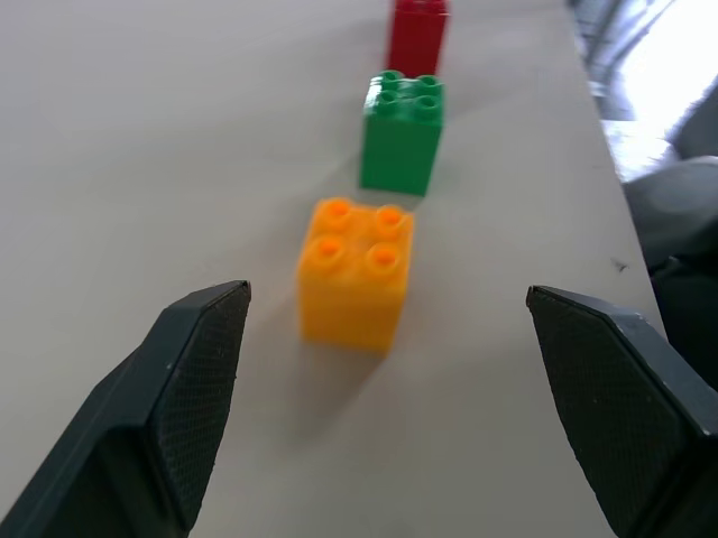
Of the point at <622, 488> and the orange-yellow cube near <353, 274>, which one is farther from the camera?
The orange-yellow cube near <353, 274>

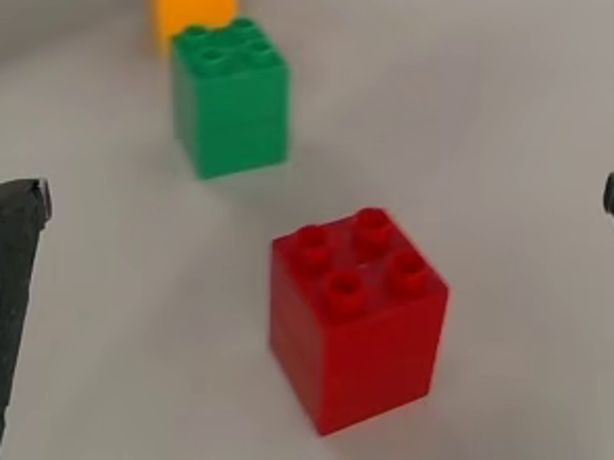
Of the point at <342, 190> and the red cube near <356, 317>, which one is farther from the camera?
The point at <342, 190>

